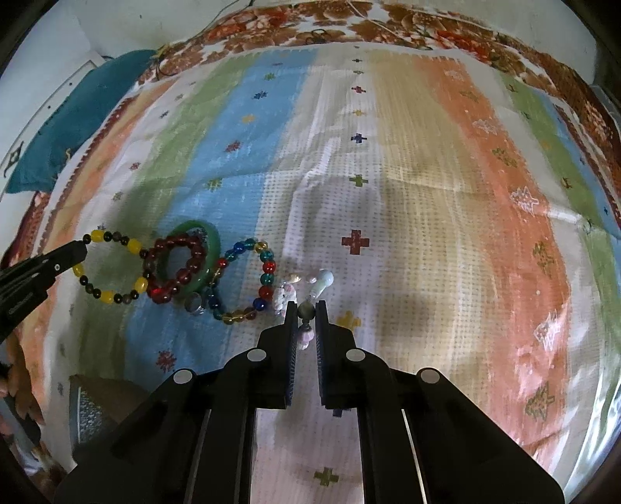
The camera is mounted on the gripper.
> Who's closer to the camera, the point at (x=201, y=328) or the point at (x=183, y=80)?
point at (x=201, y=328)
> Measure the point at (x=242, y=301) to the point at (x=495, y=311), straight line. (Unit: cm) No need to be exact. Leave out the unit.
20
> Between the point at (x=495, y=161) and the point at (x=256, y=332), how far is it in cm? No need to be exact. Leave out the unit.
30
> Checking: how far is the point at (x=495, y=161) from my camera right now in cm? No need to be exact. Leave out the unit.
19
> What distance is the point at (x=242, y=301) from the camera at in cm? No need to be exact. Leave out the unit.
17
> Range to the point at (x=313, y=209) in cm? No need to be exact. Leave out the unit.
19
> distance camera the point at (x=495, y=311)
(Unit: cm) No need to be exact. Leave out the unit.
14
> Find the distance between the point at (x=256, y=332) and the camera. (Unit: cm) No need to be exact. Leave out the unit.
16
